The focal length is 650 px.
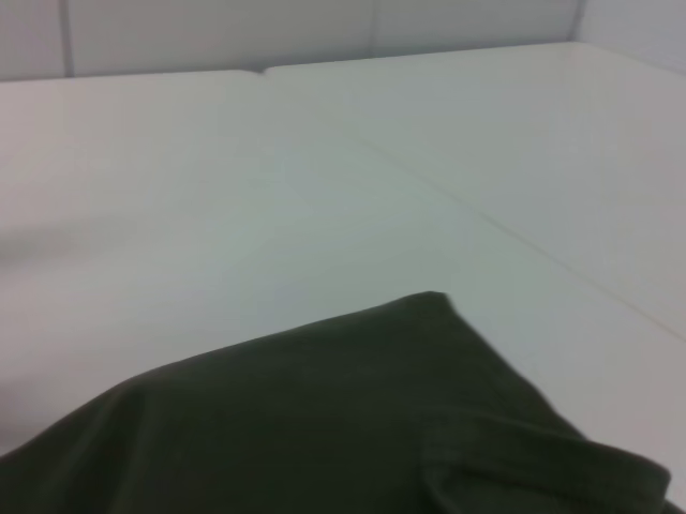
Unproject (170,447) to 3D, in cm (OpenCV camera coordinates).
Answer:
(-6.2, 6.6, 22.9)

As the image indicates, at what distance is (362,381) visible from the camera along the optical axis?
27.4 cm

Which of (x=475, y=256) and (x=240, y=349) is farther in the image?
(x=475, y=256)

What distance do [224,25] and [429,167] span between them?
34.1 centimetres

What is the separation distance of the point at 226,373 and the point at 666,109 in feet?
2.413

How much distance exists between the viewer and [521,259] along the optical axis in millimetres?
451

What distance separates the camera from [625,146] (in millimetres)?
676

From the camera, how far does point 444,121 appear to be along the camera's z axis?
0.693 metres

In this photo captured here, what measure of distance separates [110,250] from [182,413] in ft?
0.680

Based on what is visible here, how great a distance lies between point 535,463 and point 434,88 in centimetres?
60.9

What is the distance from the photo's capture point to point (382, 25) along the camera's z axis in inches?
34.62

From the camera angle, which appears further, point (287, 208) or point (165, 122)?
point (165, 122)

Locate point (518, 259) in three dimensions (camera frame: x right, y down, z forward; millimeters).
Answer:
(117, 1, 451)

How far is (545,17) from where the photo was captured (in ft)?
3.380

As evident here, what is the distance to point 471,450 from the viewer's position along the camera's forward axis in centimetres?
25.9

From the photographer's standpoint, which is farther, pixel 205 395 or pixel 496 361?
pixel 496 361

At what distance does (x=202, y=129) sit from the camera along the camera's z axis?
610mm

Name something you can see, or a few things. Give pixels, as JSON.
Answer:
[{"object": "shirt", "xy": [354, 419]}]
